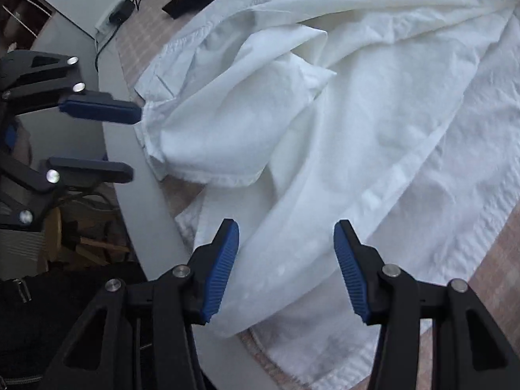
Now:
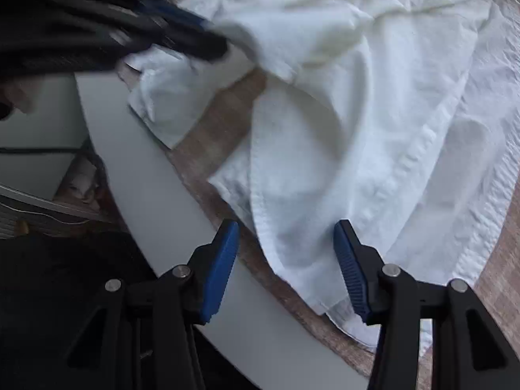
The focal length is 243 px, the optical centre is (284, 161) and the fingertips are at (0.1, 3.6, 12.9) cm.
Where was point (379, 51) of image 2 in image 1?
[342, 97]
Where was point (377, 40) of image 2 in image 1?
[343, 82]
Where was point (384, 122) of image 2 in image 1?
[327, 182]
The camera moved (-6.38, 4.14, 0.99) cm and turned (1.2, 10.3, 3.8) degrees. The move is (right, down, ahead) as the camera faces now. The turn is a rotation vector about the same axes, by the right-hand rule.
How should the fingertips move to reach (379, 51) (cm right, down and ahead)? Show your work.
Match in image 1: (342, 97)
Lens distortion: too large to triangulate
Depth: about 15.4 cm
Right of the camera: about 6.9 cm
Down from the camera: about -8.0 cm
Offset = (right, down, depth) - fingertips = (6.9, -8.0, 15.4) - (0.1, 3.6, 12.9) = (6.8, -11.6, 2.5) cm
Is that point where the fingertips would close? no
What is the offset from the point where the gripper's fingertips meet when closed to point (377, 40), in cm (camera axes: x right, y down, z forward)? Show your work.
Match in image 1: (343, 82)
Lens distortion: too large to triangulate
Depth: about 15.7 cm
Right of the camera: about 7.0 cm
Down from the camera: about -9.2 cm
Offset = (right, down, depth) - fingertips = (7.0, -9.2, 15.7) - (0.1, 3.6, 12.9) = (6.9, -12.8, 2.8) cm
Is that point where the fingertips would close? no
